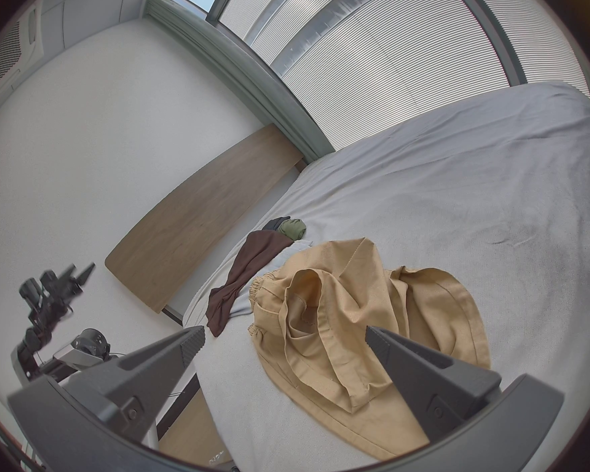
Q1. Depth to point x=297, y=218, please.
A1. Roughly 27.2 inches

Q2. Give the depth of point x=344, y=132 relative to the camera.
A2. Roughly 46.1 inches

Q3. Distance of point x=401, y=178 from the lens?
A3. Roughly 16.9 inches

